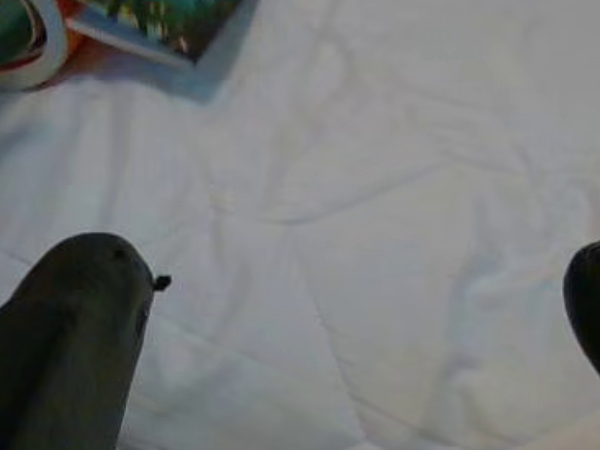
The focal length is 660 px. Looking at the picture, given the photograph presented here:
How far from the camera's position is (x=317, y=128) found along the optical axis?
0.328 m

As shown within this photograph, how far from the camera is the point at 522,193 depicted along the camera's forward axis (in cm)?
29.4

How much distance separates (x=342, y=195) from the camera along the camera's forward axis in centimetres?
30.2

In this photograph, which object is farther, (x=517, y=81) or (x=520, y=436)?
(x=517, y=81)

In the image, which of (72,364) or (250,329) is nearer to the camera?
(72,364)

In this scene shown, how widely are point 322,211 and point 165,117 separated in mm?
101

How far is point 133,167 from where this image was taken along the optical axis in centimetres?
32.1

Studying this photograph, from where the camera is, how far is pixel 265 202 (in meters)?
0.304

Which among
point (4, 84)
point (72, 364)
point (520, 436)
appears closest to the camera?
point (72, 364)

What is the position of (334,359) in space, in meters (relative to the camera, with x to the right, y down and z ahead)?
(0.014, 0.054, 0.268)

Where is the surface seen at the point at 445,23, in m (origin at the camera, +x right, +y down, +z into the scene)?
(0.083, -0.114, 0.374)

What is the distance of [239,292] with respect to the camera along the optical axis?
0.931 feet

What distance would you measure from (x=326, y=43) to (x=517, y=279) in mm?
175

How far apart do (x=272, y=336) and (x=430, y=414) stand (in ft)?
0.229

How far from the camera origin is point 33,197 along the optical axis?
0.318 metres

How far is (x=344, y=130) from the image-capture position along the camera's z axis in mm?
327

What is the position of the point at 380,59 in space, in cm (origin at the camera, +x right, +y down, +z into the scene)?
(4.3, -8.9, 35.8)

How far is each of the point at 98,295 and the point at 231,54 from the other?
0.302m

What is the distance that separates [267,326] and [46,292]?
20.0cm

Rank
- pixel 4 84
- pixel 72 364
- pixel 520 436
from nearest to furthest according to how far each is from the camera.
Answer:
1. pixel 72 364
2. pixel 520 436
3. pixel 4 84

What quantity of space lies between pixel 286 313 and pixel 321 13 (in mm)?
194

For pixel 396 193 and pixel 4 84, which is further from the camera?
pixel 4 84

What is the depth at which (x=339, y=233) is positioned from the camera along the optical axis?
29.1 centimetres
